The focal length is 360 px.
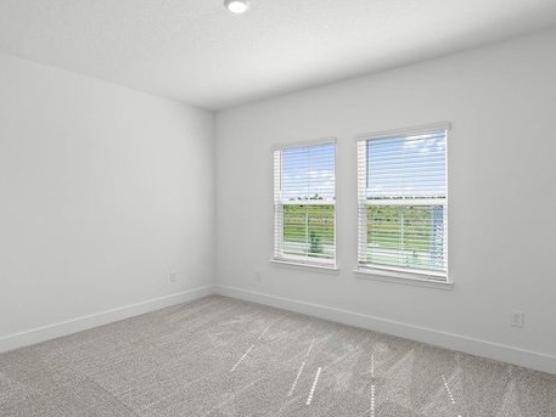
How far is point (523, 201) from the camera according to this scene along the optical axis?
2.95 meters

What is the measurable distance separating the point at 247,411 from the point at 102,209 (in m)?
2.64

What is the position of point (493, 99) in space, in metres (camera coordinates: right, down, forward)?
(1.76, -0.90, 3.06)

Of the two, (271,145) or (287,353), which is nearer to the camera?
(287,353)

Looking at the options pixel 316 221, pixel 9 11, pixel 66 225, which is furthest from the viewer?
pixel 316 221

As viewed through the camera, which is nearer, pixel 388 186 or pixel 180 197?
pixel 388 186

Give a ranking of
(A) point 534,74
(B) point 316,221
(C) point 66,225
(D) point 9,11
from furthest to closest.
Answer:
1. (B) point 316,221
2. (C) point 66,225
3. (A) point 534,74
4. (D) point 9,11

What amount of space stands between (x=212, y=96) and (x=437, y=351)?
3606 mm

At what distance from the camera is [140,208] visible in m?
4.21

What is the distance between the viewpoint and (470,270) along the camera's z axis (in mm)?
3207

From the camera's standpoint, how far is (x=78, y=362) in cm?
288

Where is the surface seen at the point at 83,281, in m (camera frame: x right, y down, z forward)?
(-2.02, 0.75, 3.67)

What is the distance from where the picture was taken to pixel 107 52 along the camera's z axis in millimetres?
3083

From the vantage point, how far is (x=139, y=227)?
4196 mm

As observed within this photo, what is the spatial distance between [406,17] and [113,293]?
12.5 ft

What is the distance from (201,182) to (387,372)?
3.27 meters

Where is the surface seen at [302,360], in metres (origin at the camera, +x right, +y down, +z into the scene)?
(0.19, 1.24, 3.01)

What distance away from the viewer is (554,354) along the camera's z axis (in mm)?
2845

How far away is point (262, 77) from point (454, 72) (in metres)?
1.80

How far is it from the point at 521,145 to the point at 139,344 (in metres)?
3.64

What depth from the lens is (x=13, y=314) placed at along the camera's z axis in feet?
10.3

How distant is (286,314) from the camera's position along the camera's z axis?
4.23m

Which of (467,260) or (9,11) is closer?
(9,11)
